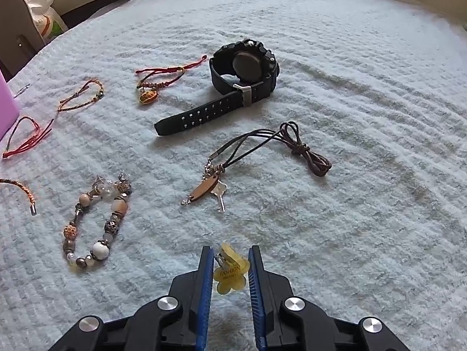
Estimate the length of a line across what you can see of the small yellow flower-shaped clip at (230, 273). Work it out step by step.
Physical size ≈ 2.1 cm
Edges: (228, 293), (234, 250)
Apparent size = √((234 − 228)² + (293 − 250)²) = 43 px
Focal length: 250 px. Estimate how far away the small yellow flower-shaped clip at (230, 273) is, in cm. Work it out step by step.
Depth = focal length × physical size ÷ apparent size = 250 × 2.1 ÷ 43 = 12.2 cm
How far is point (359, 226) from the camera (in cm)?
14.8
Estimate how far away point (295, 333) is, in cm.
6.8
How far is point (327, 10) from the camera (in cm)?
42.6
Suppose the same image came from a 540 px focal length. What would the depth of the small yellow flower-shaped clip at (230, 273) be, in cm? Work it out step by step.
Depth = focal length × physical size ÷ apparent size = 540 × 2.1 ÷ 43 = 26.4 cm
